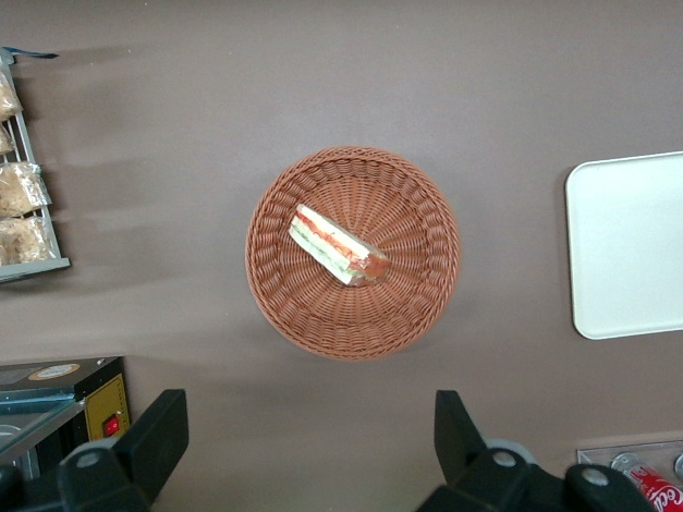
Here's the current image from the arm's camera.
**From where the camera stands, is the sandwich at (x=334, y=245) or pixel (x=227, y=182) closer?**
the sandwich at (x=334, y=245)

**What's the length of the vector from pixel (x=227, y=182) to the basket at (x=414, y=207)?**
roughly 276mm

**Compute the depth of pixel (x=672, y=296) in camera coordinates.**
roughly 627mm

